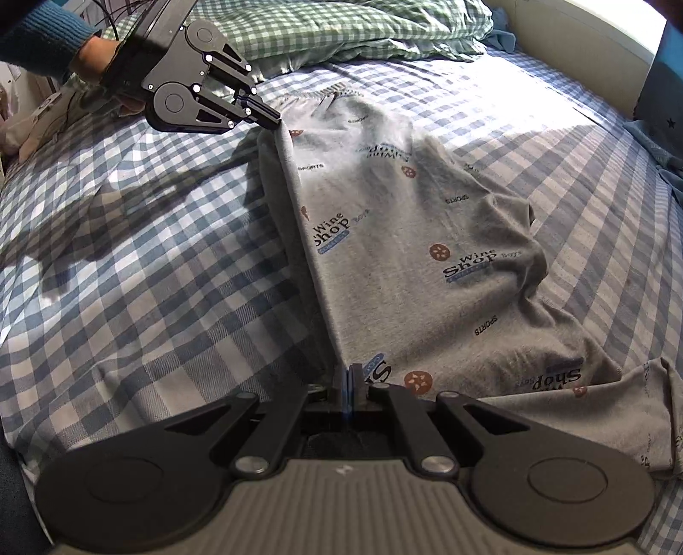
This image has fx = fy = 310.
point (520, 75) depth value (inches): 22.3
point (161, 486) depth value (inches): 1.7
point (462, 135) depth value (inches): 14.5
point (418, 209) depth value (inches): 10.4
point (253, 314) depth value (inches): 8.8
